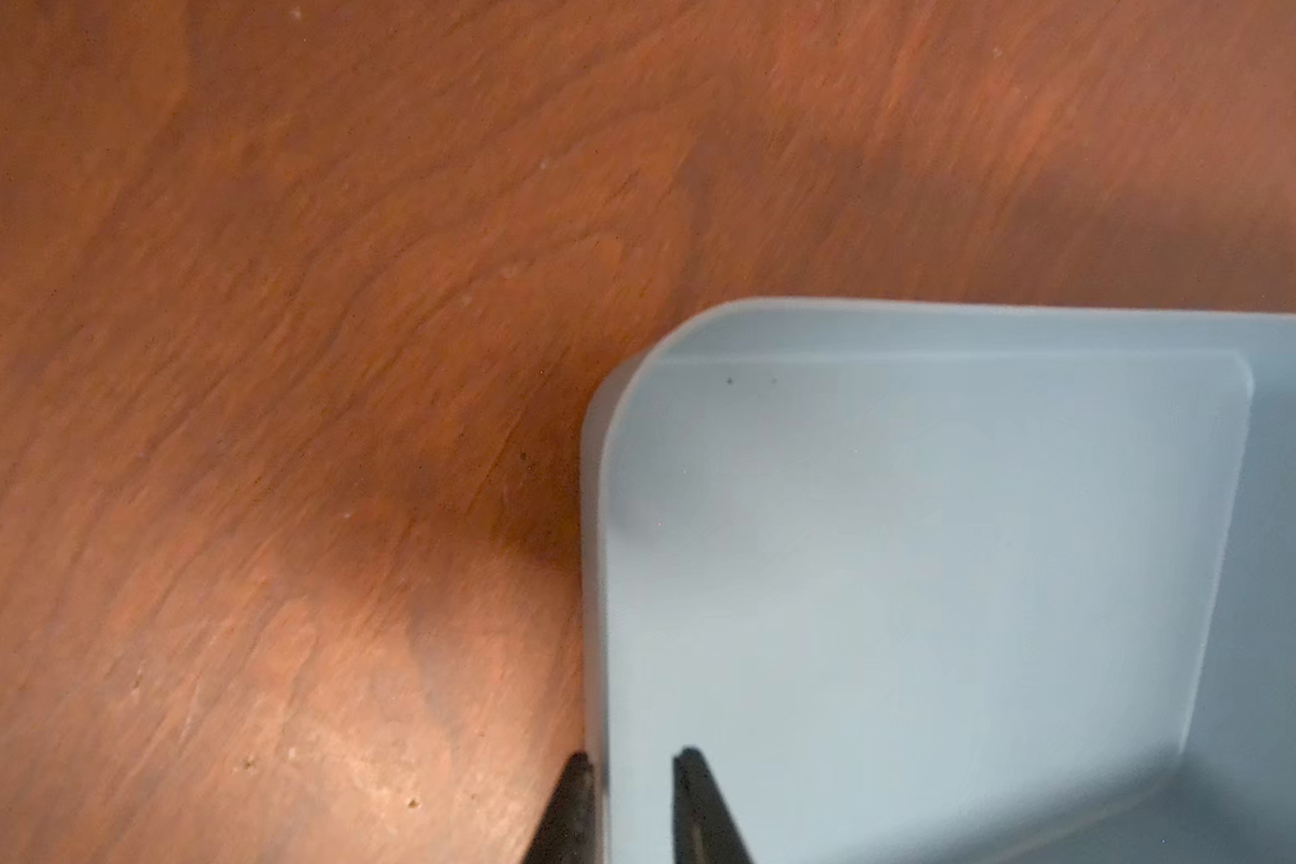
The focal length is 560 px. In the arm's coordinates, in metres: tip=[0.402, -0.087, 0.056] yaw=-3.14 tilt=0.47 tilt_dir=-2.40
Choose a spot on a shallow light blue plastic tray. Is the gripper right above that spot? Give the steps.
Shallow light blue plastic tray: pixel (995, 565)
Where the gripper would land: (578, 644)
Offset right in the picture ≈ 0.133 m
Offset up in the picture ≈ 0.004 m
Picture right, in the arm's axes = (cos(yaw), sin(yaw)) = (cos(-3.14), sin(-3.14)) = (-1.000, -0.002)
Picture up, in the arm's axes = (-sin(yaw), cos(yaw)) = (0.002, -1.000)
Move = offset right × picture right + offset up × picture up = 0.133 × (-1.000, -0.002) + 0.004 × (0.002, -1.000) = (-0.133, -0.004) m
Target = tip + move = (0.402, -0.087) + (-0.133, -0.004) = (0.269, -0.091) m
Length of the move = √((-0.133)² + (-0.004)²) = 0.133 m
Lined up (within 0.02 m)? 0.133 ≥ 0.02, so no
